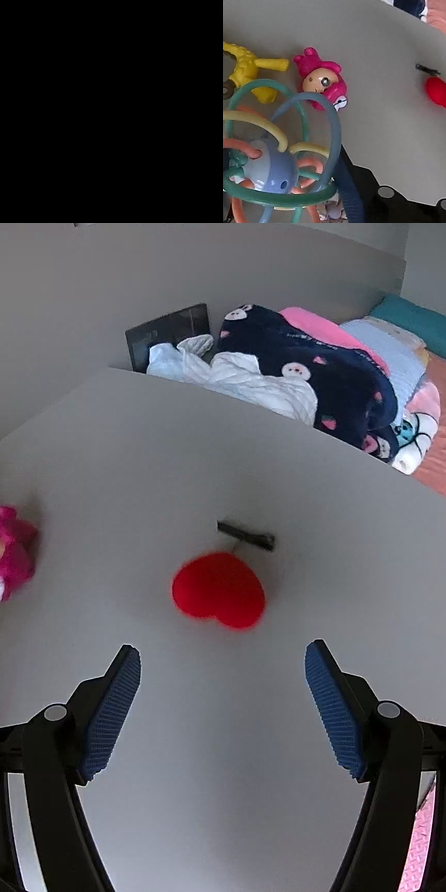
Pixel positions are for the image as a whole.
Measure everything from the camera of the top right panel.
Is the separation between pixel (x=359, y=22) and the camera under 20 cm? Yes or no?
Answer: No
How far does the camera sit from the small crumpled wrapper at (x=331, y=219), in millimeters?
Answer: I'd say 151 mm.
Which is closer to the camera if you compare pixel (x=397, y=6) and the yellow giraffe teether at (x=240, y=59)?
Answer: The yellow giraffe teether at (x=240, y=59) is nearer.
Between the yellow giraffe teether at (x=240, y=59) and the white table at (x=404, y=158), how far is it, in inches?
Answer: Looks like 7 in.
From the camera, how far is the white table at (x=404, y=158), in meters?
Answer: Somewhere near 0.21 m.
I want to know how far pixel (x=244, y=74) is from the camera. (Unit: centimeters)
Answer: Maybe 18 cm.
